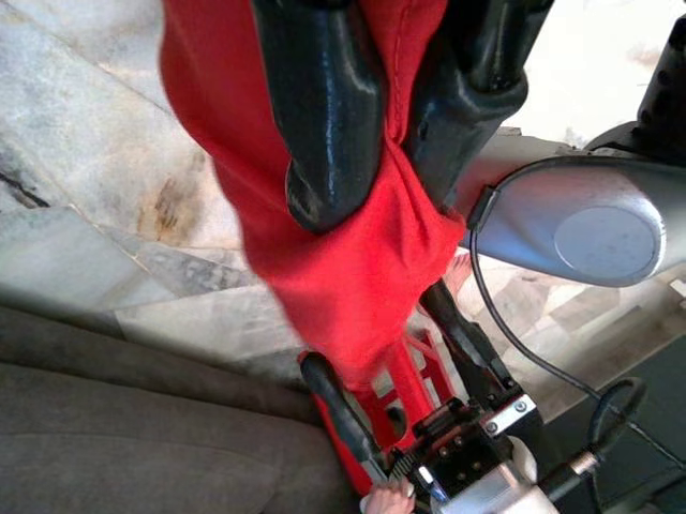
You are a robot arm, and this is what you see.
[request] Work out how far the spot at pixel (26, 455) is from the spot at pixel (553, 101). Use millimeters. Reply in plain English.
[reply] Looks like 1249 mm.
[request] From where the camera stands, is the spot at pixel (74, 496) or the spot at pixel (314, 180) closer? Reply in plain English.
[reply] The spot at pixel (314, 180).
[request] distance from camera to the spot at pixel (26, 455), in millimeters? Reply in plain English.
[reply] The depth is 631 mm.
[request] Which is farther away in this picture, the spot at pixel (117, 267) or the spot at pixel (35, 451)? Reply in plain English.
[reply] Looks like the spot at pixel (117, 267).
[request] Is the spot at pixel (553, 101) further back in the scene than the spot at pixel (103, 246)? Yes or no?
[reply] yes
